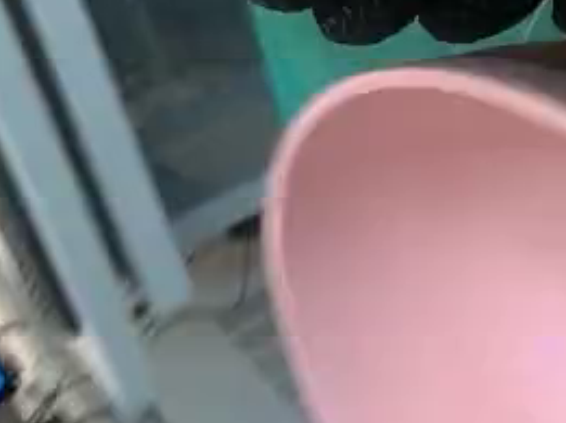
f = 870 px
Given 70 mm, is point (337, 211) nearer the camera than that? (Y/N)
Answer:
N
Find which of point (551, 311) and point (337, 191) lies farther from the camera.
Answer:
point (551, 311)
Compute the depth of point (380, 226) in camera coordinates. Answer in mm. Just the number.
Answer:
157
